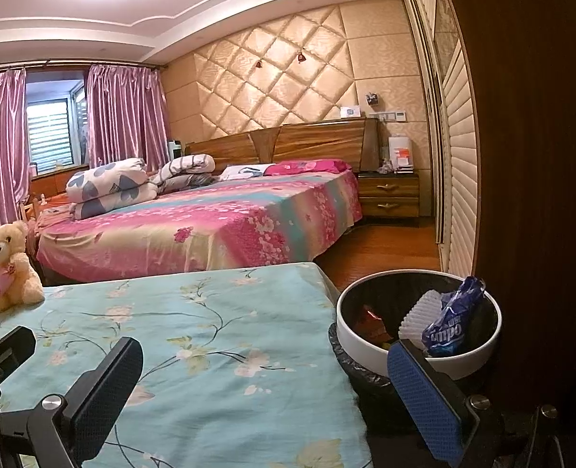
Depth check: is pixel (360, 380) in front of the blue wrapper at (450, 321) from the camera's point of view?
yes
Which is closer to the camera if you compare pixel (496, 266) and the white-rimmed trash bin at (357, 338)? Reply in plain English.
Of pixel (496, 266) and the white-rimmed trash bin at (357, 338), nearest the camera position is the white-rimmed trash bin at (357, 338).
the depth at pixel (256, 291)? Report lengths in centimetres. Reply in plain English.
The camera sees pixel (256, 291) at a depth of 42.0cm.
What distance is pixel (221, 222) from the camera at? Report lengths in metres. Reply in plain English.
Relative to the camera, pixel (221, 222) sits at a depth of 0.865m.
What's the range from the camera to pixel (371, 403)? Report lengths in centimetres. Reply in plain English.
The estimated depth of pixel (371, 403) from the camera is 23.0cm.
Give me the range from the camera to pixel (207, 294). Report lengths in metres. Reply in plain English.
Pixel (207, 294) appears at a camera distance of 0.424m.
